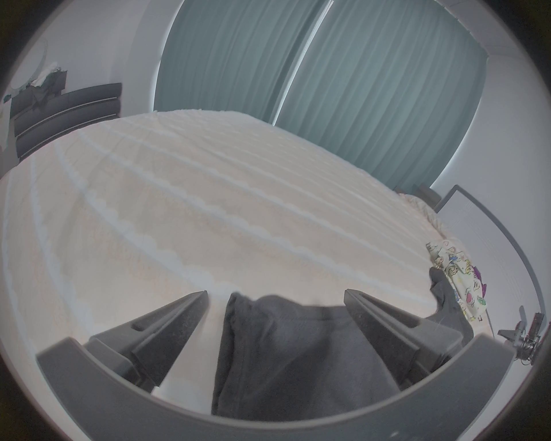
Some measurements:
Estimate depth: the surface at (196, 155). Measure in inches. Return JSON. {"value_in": 9.7}
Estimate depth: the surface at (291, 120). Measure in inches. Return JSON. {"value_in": 46.8}
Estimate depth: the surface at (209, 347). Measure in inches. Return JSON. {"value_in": 2.9}
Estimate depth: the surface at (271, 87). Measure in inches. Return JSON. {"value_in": 40.9}
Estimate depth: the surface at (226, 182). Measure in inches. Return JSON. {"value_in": 8.5}
